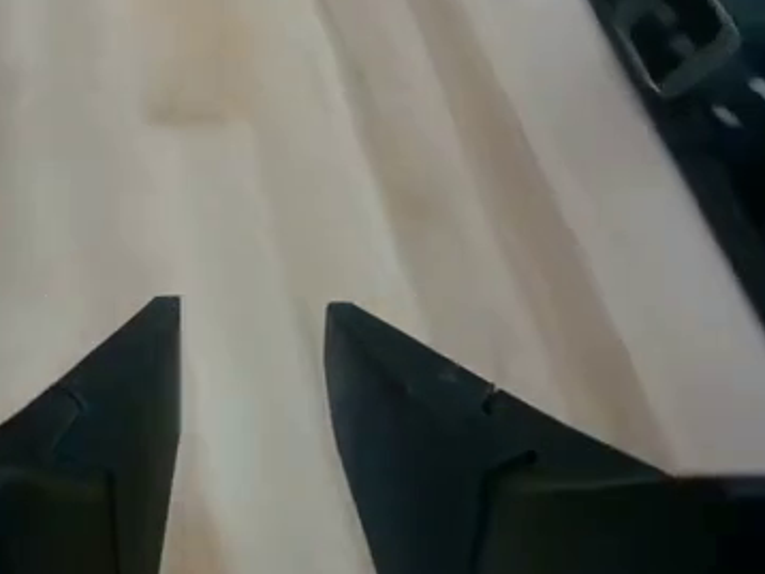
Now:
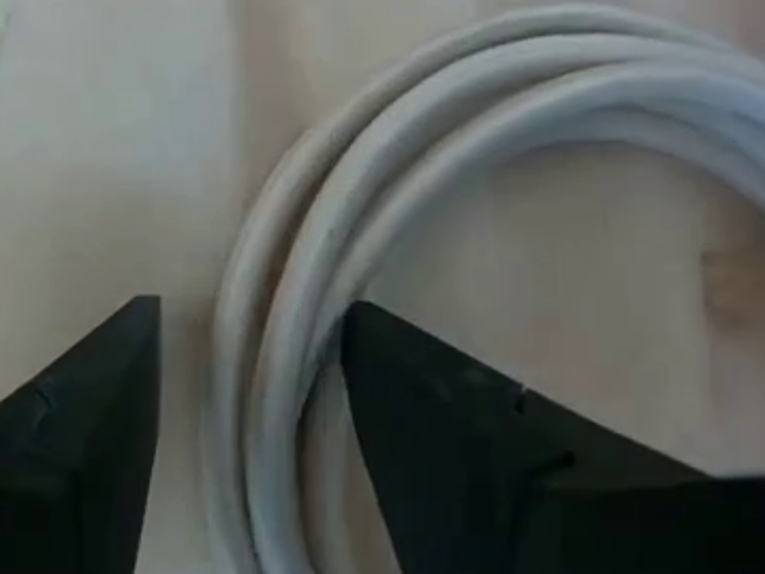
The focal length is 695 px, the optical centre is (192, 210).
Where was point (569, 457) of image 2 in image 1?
on the gripper
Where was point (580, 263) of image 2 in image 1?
out of view
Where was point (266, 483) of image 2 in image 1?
out of view
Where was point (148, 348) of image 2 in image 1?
on the gripper
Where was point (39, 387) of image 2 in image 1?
on the gripper
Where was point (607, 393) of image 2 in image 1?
out of view
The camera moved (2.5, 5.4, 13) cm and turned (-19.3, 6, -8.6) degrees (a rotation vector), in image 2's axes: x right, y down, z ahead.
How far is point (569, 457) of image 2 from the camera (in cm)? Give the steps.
In image 1: it moves with the camera, so can't triangulate
Depth by eye ≈ 6.0 cm
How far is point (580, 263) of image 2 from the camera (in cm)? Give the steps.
In image 1: out of view, so can't triangulate
Depth by eye ≈ 12.6 cm
